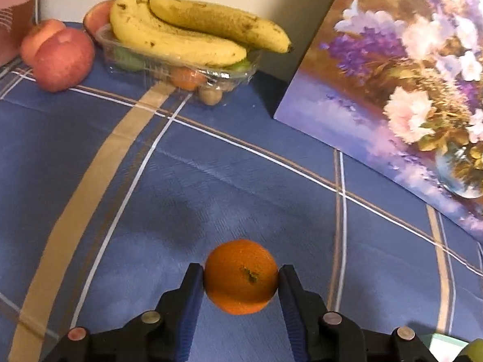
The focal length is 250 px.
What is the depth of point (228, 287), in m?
0.113
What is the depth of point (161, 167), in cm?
21.0
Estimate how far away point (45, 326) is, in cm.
12.4
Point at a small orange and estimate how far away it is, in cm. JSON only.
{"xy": [241, 276], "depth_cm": 11.4}
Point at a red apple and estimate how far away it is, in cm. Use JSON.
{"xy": [65, 59], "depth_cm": 18.3}
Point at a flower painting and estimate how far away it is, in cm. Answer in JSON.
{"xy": [430, 70], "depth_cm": 19.4}
